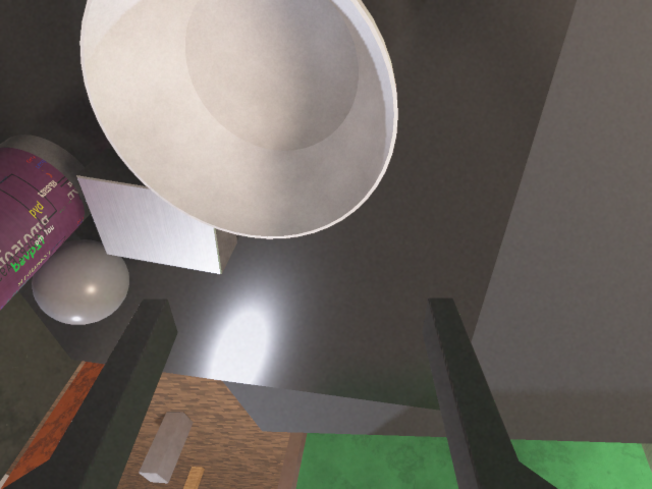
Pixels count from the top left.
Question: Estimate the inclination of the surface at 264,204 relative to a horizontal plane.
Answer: Around 72 degrees.

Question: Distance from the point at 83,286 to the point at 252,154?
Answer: Around 141 millimetres.

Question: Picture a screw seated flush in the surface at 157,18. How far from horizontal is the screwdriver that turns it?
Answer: Around 27 degrees.

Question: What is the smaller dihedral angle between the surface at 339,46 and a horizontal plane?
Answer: Around 0 degrees.

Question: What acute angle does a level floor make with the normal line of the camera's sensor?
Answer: Around 47 degrees.

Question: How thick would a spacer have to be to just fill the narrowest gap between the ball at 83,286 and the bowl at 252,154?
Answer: Around 112 millimetres.

